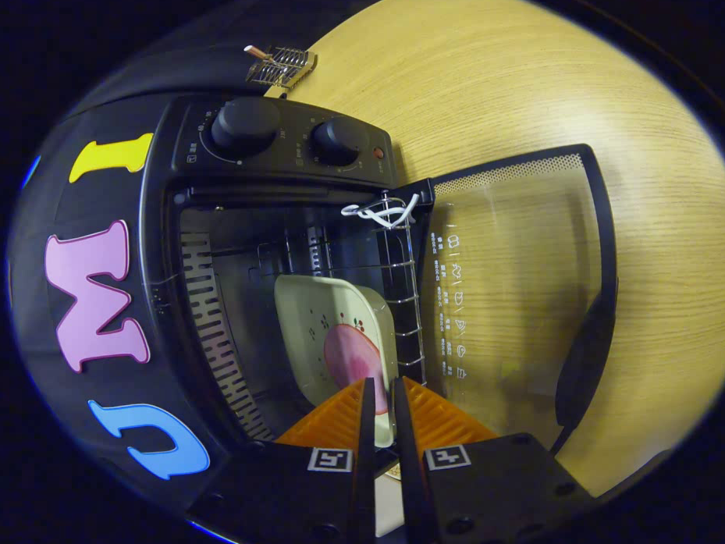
Pixel (461, 153) is how far from the camera?
6.9 in
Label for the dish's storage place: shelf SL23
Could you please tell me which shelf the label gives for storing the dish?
The label gives shelf SL23.
Of the two, pixel (549, 369) and the black toaster oven located at (278, 145), which one is farther back?
pixel (549, 369)
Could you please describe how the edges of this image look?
The edges are dark and curved, as in a wide-angle fisheye view.
I'm trying to tell which is farther from the camera, pixel (556, 341) or pixel (446, 285).
pixel (446, 285)
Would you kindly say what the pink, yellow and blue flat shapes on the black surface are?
Letters
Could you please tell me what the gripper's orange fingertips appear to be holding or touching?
A pale green dish
